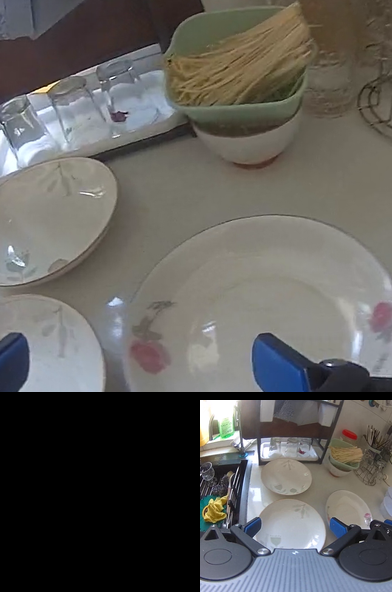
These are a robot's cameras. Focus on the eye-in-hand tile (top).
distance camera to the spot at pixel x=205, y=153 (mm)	509
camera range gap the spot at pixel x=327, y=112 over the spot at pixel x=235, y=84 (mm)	98
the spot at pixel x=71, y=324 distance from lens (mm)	340
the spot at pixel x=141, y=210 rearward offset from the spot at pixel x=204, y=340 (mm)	133
